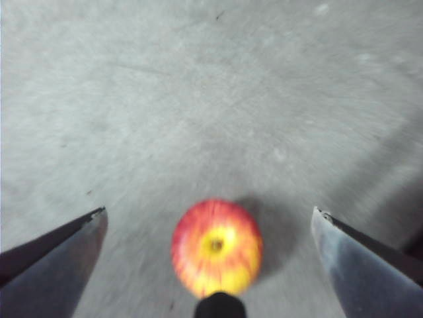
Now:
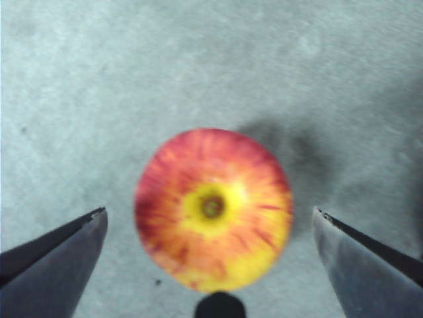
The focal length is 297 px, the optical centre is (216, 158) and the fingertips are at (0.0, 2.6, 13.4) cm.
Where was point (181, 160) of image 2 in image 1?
[202, 216]
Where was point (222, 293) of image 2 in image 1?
[222, 293]
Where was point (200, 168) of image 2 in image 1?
[211, 221]
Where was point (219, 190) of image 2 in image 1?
[221, 234]
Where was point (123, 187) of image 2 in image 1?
[154, 235]
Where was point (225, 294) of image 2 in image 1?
[224, 294]
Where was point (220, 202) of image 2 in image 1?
[221, 243]
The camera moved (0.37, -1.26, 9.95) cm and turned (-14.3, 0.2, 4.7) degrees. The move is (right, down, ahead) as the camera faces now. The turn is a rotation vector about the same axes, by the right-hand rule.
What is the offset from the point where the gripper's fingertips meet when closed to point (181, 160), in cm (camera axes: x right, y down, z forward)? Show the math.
Match in image 1: (202, 216)
Lens distortion: small
Corrected for the turn = (202, 216) rotated by (14.3, -0.2, -4.7) degrees = (203, 142)
Shift in x = 203 − 181 = 22 px
Pixels from centre = 203 − 216 = -13 px
Depth = (focal length × move right − pixels from centre × move ahead) ÷ shift = (297 × 0.37 − (-13) × 9.95) ÷ 22 = (109.89 − (-129.35)) ÷ 22 = 239.24 ÷ 22 = 10.9 cm
Right of the camera = (x − centre x) × depth ÷ focal length = (181 − 216) × 10.9 ÷ 297 = -1.3 cm
Down from the camera = (y − centre y) × depth ÷ focal length = (160 − 158) × 10.9 ÷ 297 = 0.1 cm
Offset = (right, down, depth) − fingertips = (-1.3, 0.1, 10.9) − (0.0, 2.6, 13.4) = (-1.3, -2.5, -2.5) cm
If I closed now, would that point be between the fingertips? no
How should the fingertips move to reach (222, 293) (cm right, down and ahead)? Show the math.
Match in image 1: (222, 293)
Lens distortion: small
Corrected for the turn = (222, 293) rotated by (14.3, -0.2, -4.7) degrees = (228, 210)
Shift in y = 210 − 293 = -83 px
Pixels from centre = 210 − 158 = 52 px
Depth = (focal length × move down − pixels from centre × move ahead) ÷ shift = (297 × (-1.26) − 52 × 9.95) ÷ (-83) = (-374.22 − 517.4) ÷ (-83) = -891.62 ÷ (-83) = 10.7 cm
Right of the camera = (x − centre x) × depth ÷ focal length = (222 − 216) × 10.7 ÷ 297 = 0.2 cm
Down from the camera = (y − centre y) × depth ÷ focal length = (293 − 158) × 10.7 ÷ 297 = 4.9 cm
Offset = (right, down, depth) − fingertips = (0.2, 4.9, 10.7) − (0.0, 2.6, 13.4) = (0.2, 2.3, -2.7) cm
If I closed now, would that point be between the fingertips? maybe
